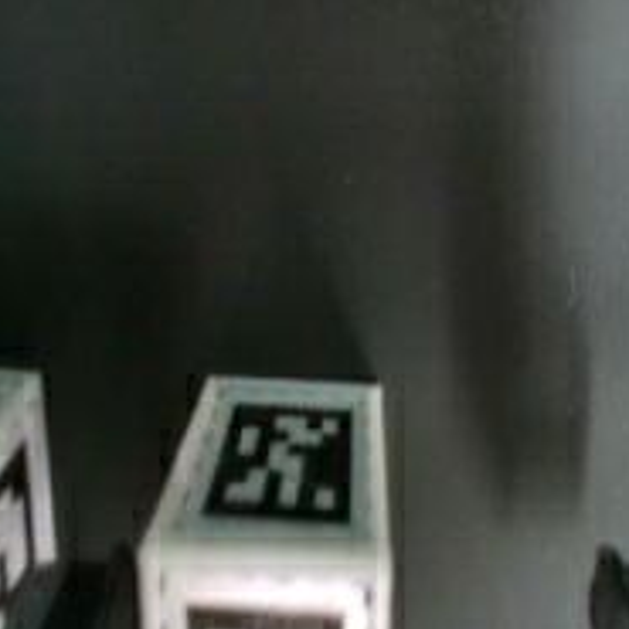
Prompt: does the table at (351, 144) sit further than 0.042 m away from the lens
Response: Yes.

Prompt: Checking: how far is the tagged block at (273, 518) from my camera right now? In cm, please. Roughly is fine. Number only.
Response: 7

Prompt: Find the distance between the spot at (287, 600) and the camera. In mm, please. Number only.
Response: 67

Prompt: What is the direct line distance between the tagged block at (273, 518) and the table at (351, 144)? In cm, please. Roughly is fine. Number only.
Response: 4

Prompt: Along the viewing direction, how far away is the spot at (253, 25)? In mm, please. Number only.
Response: 85

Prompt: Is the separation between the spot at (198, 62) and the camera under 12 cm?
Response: Yes.

